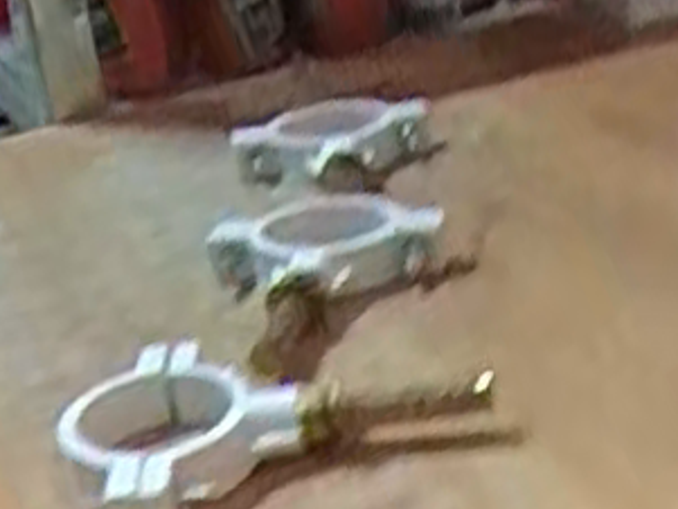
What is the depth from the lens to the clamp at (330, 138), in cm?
64.2
